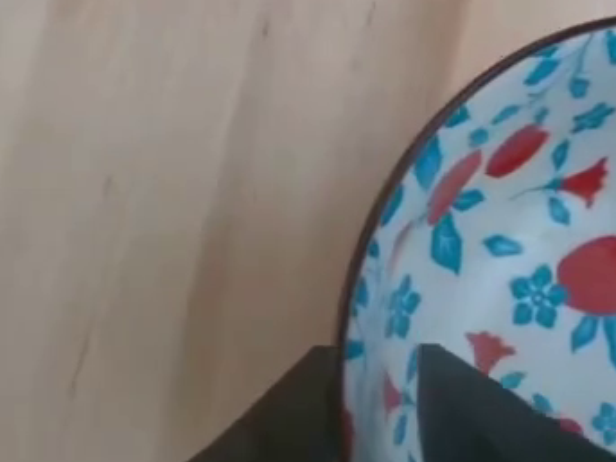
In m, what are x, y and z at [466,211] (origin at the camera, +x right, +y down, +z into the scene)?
(0.033, -0.004, 0.123)

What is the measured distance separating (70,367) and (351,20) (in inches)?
4.17

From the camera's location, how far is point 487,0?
0.497ft

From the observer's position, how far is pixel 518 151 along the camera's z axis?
11.9 cm

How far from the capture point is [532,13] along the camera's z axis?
15.3cm

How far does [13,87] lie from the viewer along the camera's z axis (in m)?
0.137

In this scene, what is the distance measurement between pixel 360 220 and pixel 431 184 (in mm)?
38

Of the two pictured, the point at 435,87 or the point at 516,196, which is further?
the point at 435,87

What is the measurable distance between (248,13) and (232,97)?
0.82 inches

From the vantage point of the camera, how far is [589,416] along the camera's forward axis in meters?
0.129

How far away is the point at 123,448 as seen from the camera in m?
0.134

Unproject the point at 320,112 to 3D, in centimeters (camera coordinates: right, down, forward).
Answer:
(0.3, -2.9, 14.4)

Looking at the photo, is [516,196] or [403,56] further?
[403,56]

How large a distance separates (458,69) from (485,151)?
0.043 metres

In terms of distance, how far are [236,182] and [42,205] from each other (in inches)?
1.74

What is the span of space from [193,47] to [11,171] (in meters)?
0.050

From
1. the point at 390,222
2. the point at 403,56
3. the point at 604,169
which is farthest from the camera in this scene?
the point at 403,56

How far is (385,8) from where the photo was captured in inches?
5.83

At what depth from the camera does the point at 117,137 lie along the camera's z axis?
5.46 inches

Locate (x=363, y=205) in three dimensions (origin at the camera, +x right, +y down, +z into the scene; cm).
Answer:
(1.4, -0.6, 14.4)

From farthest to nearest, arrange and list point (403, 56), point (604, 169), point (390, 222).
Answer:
1. point (403, 56)
2. point (604, 169)
3. point (390, 222)

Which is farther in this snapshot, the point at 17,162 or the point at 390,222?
the point at 17,162

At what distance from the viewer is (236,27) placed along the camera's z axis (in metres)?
0.144
